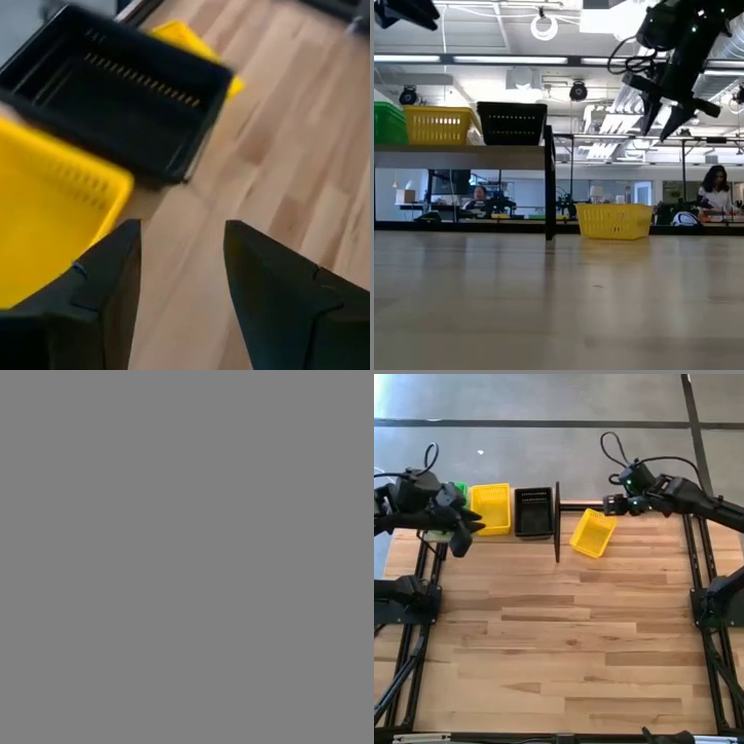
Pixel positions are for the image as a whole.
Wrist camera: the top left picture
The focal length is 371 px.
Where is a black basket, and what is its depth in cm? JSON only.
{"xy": [113, 92], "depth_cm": 34.6}
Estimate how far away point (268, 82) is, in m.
0.60
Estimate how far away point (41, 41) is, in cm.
30.4
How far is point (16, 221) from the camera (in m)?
0.29
